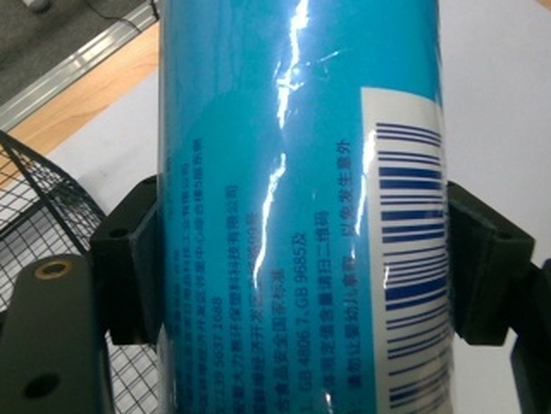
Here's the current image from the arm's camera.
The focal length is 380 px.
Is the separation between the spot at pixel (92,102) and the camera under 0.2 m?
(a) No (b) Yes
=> a
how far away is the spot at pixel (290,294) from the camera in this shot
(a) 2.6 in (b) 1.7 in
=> a
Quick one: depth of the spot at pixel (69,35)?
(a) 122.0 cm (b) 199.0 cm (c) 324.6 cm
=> a
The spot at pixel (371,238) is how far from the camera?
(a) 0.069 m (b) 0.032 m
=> a
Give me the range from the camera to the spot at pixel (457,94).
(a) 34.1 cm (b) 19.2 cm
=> a
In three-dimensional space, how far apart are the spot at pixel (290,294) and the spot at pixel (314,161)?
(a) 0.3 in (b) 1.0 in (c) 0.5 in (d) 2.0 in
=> b
